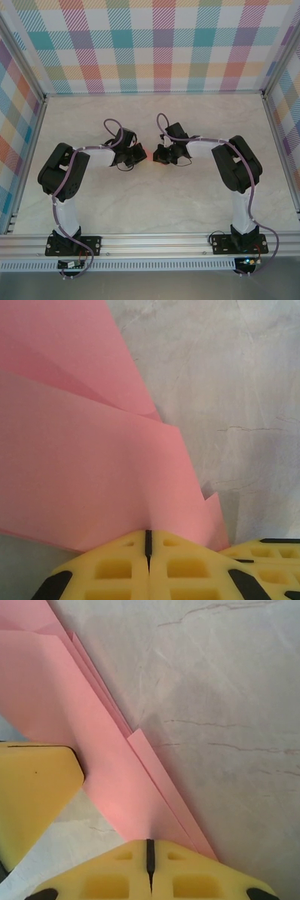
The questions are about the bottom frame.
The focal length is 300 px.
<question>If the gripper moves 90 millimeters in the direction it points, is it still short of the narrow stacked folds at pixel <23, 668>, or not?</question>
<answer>no</answer>
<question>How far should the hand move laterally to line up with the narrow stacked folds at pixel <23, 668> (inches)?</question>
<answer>left 2.0 inches</answer>
